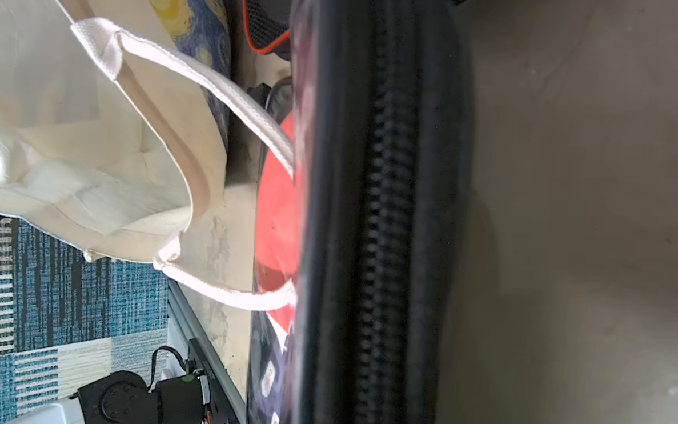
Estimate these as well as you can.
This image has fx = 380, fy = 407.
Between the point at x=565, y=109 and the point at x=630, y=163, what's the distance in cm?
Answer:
2.7
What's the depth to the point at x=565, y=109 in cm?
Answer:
13.4
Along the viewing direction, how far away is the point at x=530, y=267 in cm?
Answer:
14.8
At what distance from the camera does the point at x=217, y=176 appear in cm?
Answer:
32.5
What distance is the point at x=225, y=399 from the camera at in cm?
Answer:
46.7
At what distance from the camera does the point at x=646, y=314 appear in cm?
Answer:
11.6
